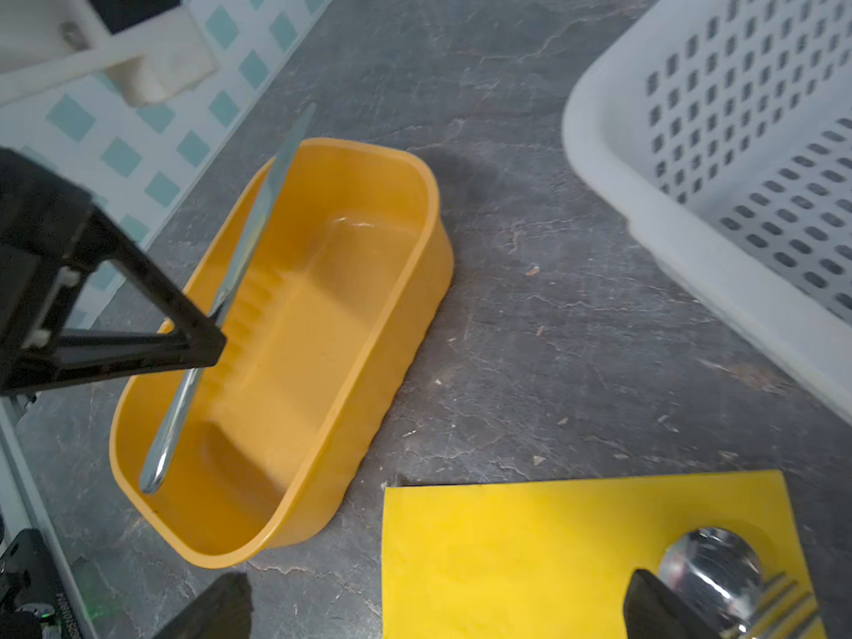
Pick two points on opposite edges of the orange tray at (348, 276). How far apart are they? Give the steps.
Actual size ~ 23.6 cm
Opposite edges: (165, 538), (431, 172)
Apparent size = sqrt((431 - 165)**2 + (538 - 172)**2) = 452 px
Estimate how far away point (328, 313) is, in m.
0.322
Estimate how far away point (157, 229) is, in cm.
51.8
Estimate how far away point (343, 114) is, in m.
0.401
